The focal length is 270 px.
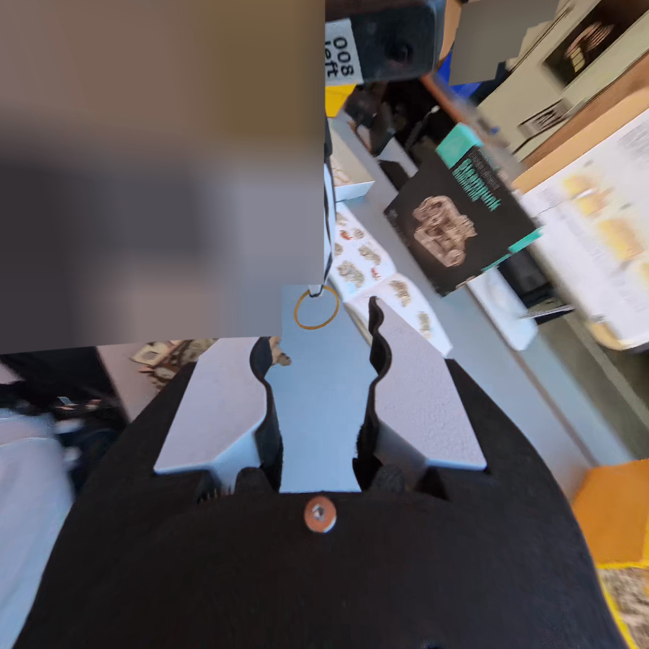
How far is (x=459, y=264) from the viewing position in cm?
44.6

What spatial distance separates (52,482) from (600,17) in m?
5.325

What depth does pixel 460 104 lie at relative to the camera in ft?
5.330

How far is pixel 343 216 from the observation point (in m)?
0.445

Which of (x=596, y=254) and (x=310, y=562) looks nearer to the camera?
(x=310, y=562)

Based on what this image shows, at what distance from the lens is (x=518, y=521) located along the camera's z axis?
52 millimetres

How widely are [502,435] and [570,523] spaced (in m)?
0.019

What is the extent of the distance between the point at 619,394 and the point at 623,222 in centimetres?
404.0

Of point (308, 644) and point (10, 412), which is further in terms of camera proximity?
point (10, 412)

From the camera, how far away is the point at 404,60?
0.554 feet

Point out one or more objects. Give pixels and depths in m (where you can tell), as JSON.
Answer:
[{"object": "orange bin", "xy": [611, 509], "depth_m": 0.365}, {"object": "rubber band", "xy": [316, 307]}, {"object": "open instruction booklet", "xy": [368, 260], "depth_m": 0.415}, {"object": "black model box", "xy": [456, 217], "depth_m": 0.426}]

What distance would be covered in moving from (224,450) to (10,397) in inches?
11.60

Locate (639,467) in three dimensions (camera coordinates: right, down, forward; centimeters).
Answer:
(49.4, 22.4, 42.7)

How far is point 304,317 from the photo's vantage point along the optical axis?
0.318m

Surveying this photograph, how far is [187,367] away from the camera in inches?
3.55

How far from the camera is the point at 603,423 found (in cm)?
60.3

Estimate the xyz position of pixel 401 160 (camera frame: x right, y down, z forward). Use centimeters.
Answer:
(19.5, -41.8, 69.2)

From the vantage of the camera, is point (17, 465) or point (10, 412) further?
point (10, 412)
